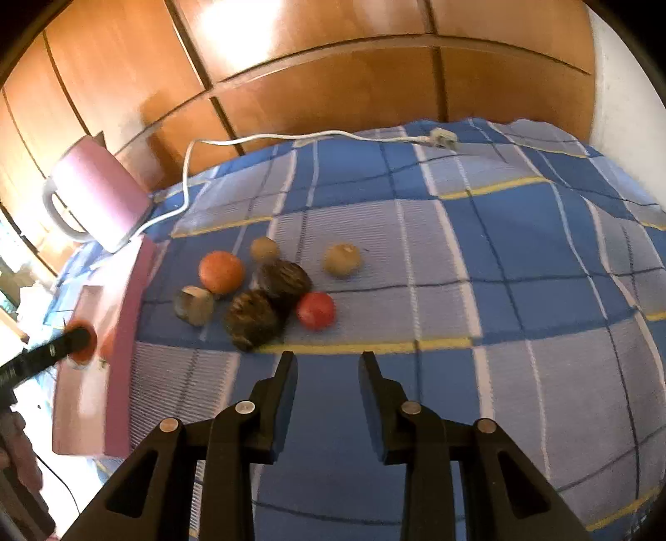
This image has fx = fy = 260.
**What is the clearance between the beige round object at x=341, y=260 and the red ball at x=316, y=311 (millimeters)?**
26 millimetres

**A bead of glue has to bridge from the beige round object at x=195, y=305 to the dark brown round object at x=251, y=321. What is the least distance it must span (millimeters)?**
39 millimetres

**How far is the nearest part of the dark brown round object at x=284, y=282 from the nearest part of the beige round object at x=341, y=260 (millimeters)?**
17 millimetres

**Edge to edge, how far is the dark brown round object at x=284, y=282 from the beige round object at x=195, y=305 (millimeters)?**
58 millimetres

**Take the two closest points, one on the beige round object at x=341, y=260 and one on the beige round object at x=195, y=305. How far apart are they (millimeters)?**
100 millimetres

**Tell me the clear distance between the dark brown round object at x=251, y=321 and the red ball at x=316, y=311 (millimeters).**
13 millimetres

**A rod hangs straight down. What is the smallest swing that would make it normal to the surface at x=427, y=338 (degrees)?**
0 degrees

